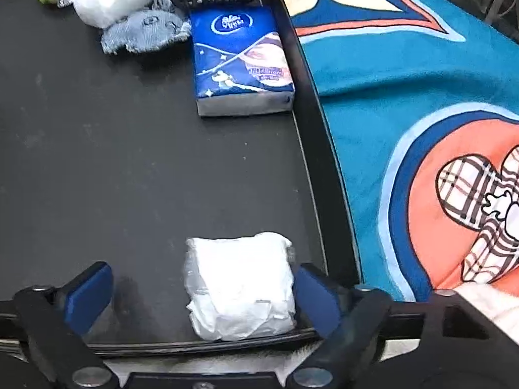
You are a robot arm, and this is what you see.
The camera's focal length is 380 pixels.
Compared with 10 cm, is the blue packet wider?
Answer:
no
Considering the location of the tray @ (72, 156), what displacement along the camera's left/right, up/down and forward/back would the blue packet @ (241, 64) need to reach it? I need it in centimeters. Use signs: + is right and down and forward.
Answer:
[-9.2, 4.8, 0.7]
